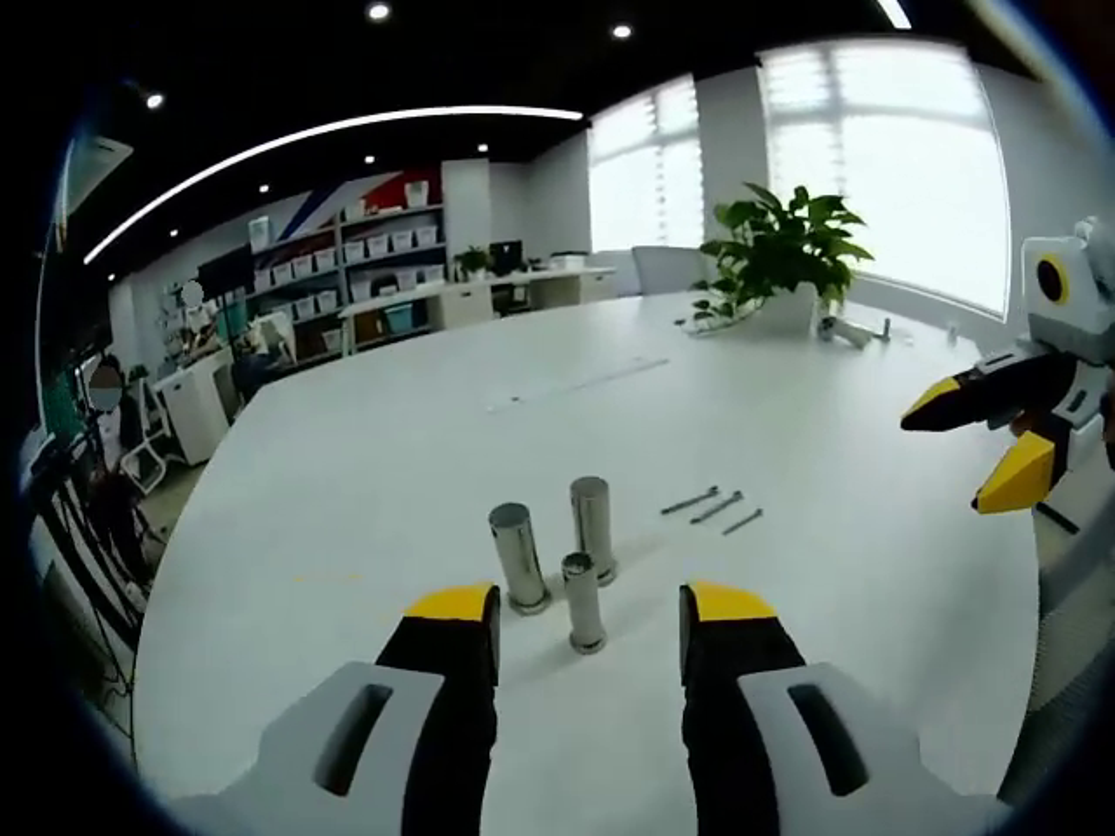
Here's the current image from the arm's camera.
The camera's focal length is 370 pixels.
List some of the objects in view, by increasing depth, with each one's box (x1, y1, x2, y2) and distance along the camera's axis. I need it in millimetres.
1. silver metal cylinder: [561, 552, 606, 655]; 157 mm
2. silver metal cylinder: [488, 503, 551, 615]; 159 mm
3. silver metal cylinder: [570, 477, 617, 587]; 177 mm
4. green potted plant: [693, 183, 873, 327]; 638 mm
5. white chair: [632, 246, 713, 294]; 1336 mm
6. white storage bin: [293, 254, 314, 279]; 3429 mm
7. white storage bin: [314, 247, 336, 272]; 3562 mm
8. white storage bin: [366, 233, 390, 258]; 3836 mm
9. white storage bin: [404, 181, 429, 207]; 3910 mm
10. white storage bin: [390, 230, 413, 253]; 3994 mm
11. white storage bin: [395, 268, 420, 291]; 4188 mm
12. white storage bin: [420, 265, 444, 284]; 4298 mm

